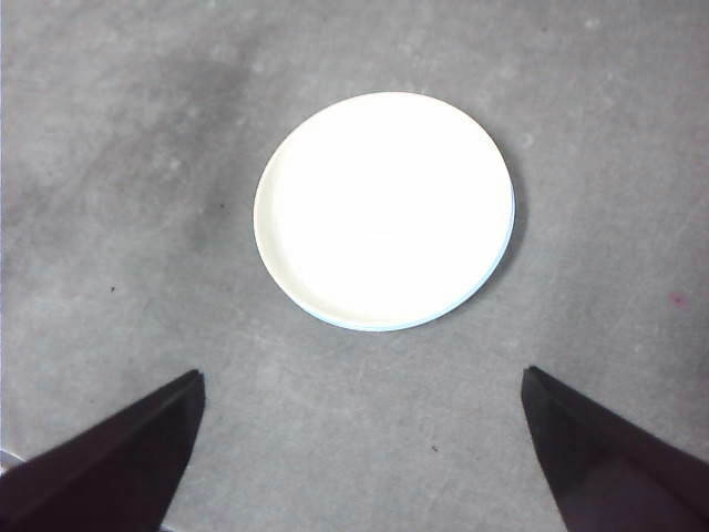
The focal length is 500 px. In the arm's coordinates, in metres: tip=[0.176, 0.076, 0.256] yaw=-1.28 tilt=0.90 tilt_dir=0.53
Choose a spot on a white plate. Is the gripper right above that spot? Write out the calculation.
White plate: pixel (384, 212)
Where the gripper would land: (465, 480)
Offset right in the image ≈ -0.048 m
Offset up in the image ≈ 0.207 m
Image right, in the arm's axes = (cos(yaw), sin(yaw)) = (cos(-1.28), sin(-1.28)) = (0.287, -0.958)
Image up, in the arm's axes = (-sin(yaw), cos(yaw)) = (0.958, 0.287)
Move = offset right × image right + offset up × image up = -0.048 × (0.287, -0.958) + 0.207 × (0.958, 0.287) = (0.185, 0.105) m
Target = tip + move = (0.176, 0.076) + (0.185, 0.105) = (0.361, 0.181) m
Distance to move = √(0.185² + 0.105²) = 0.213 m
Lined up (within 0.02 m)? 0.213 ≥ 0.02, so no
